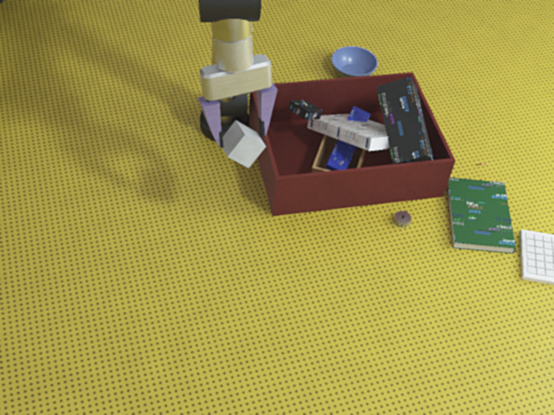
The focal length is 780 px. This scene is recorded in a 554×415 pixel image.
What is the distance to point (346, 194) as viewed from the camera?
67.57 inches

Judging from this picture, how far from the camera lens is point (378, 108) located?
1950 millimetres

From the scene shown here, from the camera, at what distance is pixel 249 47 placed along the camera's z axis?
4.379ft

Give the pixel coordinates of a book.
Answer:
[479, 215]

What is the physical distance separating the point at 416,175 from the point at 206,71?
0.581m

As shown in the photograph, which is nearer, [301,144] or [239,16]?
[239,16]

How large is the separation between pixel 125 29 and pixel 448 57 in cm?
87.9

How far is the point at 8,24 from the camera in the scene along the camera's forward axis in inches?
82.37

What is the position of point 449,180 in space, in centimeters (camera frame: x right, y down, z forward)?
(39.8, -6.3, 180.2)

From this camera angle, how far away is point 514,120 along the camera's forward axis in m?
1.982

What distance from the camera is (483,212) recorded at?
1745 mm

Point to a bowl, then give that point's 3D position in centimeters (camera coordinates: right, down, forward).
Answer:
[354,61], at (20.6, -38.7, 207.8)

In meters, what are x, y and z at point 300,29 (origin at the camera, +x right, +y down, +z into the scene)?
(0.066, -0.493, 2.167)

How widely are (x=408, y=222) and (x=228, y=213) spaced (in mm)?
394

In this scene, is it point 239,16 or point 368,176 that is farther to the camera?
point 368,176

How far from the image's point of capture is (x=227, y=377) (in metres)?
1.458

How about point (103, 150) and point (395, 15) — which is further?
point (395, 15)

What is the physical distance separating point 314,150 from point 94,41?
682 millimetres

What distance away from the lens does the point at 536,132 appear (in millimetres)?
1958
